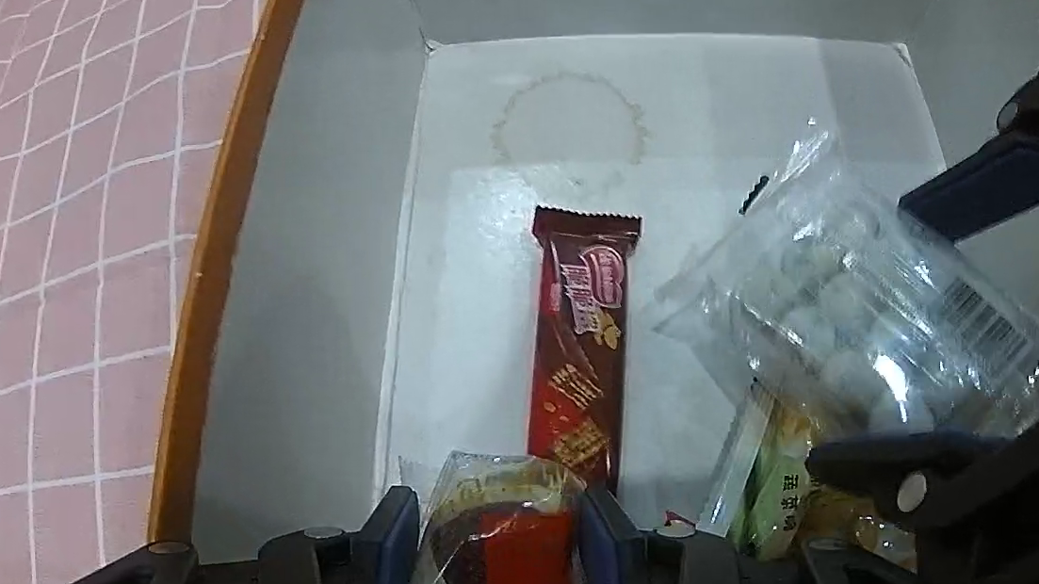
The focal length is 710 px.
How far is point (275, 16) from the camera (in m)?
0.147
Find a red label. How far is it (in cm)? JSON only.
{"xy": [502, 545], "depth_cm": 13.8}
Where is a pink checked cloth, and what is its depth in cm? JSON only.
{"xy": [12, 272], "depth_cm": 27.3}
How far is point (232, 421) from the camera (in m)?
0.135
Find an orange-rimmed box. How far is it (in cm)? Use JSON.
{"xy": [239, 235], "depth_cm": 13.8}
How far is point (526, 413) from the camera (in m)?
0.229
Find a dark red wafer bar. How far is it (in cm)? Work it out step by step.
Location: (583, 339)
Opposite edges: (535, 344), (625, 352)
Size in pixels = √((625 − 535)² + (352 − 344)²) = 90 px
Real size ≈ 2.7 cm
Depth = focal length × real size ÷ size in pixels = 710 × 2.7 ÷ 90 = 21.3 cm
